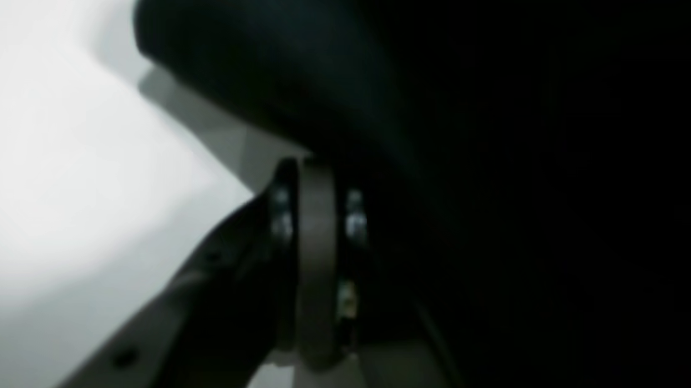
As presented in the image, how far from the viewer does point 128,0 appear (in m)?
0.112

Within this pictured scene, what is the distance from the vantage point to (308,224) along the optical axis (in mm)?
93

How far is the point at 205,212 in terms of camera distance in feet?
0.364

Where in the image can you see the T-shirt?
(517, 136)

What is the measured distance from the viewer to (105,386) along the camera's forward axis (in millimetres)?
56

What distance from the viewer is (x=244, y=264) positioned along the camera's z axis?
0.084 meters

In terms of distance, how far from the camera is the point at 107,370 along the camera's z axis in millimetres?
59

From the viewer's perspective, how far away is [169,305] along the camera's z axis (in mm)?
71

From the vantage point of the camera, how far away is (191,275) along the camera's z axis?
79 millimetres
